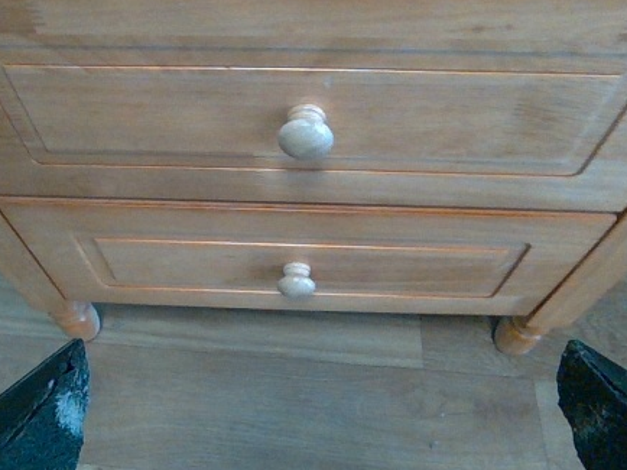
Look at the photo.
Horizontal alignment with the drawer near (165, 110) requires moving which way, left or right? Easy: left.
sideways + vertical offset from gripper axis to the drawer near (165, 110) It's 5.6 centimetres to the left and 2.1 centimetres down in the gripper's frame.
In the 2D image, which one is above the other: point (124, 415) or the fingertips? In the 2D image, the fingertips are above point (124, 415).
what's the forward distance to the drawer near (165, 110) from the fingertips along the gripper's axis Approx. 19.0 centimetres.
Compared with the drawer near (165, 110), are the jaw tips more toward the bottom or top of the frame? The jaw tips are nearer the bottom of the frame than the drawer near (165, 110).
